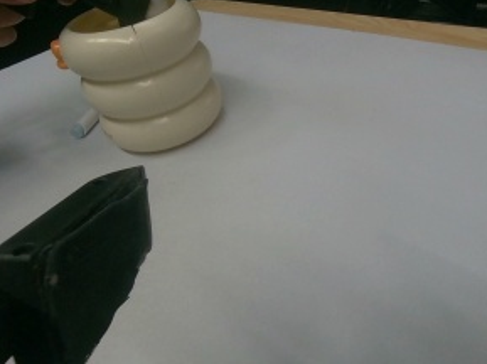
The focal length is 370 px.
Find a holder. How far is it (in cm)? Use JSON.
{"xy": [145, 86], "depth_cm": 25.6}
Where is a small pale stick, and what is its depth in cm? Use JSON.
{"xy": [86, 123], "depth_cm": 33.2}
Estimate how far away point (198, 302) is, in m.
0.192
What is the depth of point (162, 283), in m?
0.204
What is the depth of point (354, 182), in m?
0.242
